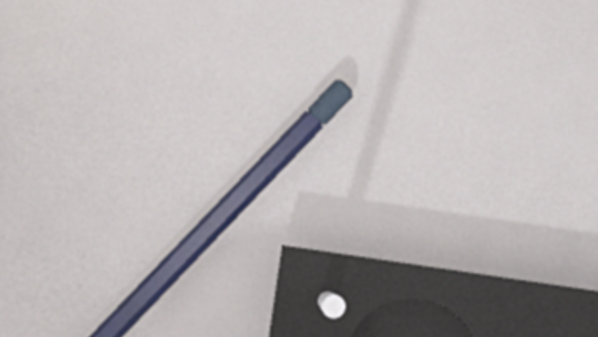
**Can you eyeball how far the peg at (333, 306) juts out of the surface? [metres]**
0.06 m.

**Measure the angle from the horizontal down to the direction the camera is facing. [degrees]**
84 deg.

